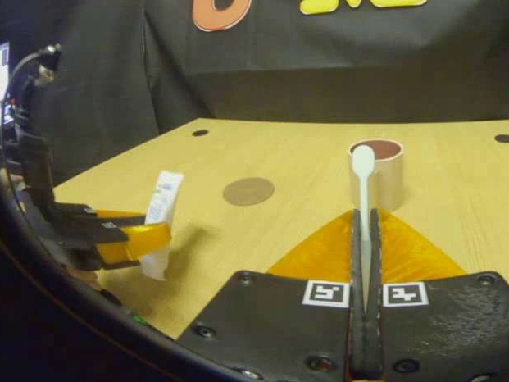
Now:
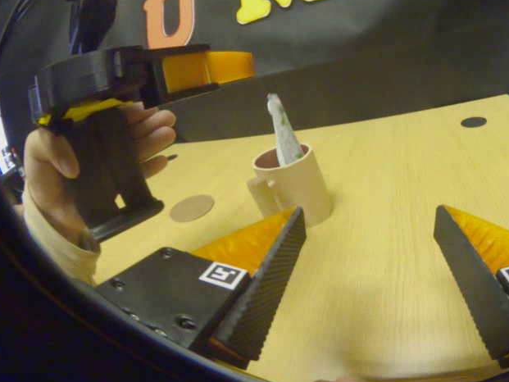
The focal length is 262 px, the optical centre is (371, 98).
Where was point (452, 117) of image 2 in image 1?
[486, 132]
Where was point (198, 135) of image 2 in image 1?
[234, 114]
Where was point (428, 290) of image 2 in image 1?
[496, 260]
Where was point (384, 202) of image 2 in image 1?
[446, 195]
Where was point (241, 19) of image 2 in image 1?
[304, 9]
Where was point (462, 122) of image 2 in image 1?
[496, 137]
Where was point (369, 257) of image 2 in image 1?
[446, 237]
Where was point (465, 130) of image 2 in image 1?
[499, 145]
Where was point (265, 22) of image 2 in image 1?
[329, 17]
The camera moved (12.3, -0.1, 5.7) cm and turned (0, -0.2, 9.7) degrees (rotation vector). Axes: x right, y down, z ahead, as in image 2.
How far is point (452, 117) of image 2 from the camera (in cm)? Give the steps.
In image 1: (486, 132)
Lens distortion: too large to triangulate
Depth: about 53.0 cm
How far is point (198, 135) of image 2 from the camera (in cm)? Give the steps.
In image 1: (234, 114)
Lens distortion: too large to triangulate
Depth: about 69.1 cm
